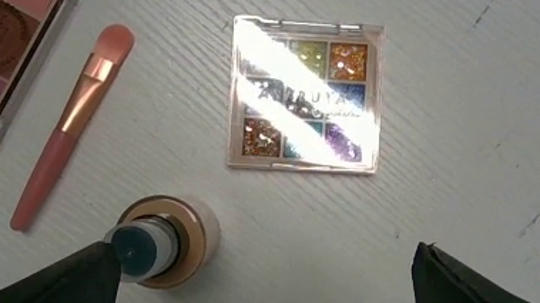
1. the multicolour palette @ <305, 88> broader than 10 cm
No
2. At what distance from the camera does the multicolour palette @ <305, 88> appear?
Around 26.7 cm.
